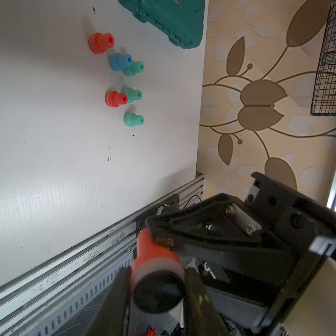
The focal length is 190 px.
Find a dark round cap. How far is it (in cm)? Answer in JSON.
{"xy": [158, 289], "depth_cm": 8.2}
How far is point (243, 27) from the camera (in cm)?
61.4
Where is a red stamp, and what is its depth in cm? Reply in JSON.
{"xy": [155, 258], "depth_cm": 8.5}
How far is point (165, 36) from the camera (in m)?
0.443
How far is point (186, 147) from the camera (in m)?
0.615
